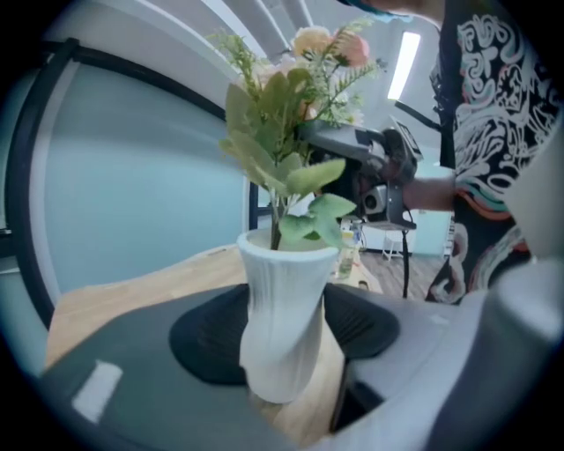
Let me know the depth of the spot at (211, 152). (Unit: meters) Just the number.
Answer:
0.941
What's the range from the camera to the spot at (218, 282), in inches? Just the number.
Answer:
14.8
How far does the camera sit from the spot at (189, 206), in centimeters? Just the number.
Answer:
84.4
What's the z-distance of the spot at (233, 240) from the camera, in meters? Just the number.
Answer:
1.305
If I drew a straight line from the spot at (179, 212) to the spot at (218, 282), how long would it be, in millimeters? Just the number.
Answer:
693
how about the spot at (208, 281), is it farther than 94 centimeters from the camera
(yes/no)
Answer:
No.
